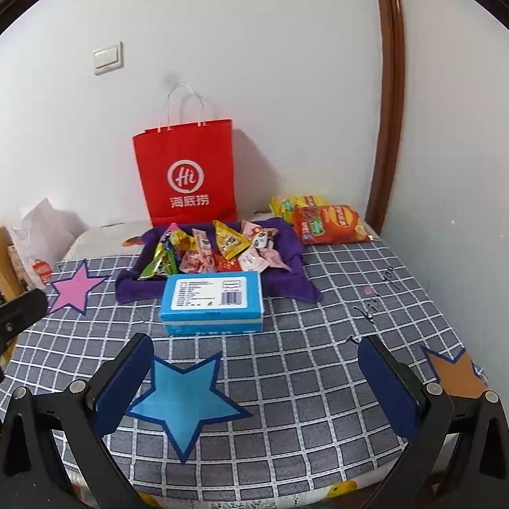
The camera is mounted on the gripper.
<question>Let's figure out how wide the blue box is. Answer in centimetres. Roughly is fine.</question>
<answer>10 cm</answer>
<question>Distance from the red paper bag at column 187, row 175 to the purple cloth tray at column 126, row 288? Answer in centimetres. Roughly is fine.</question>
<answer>29 cm</answer>
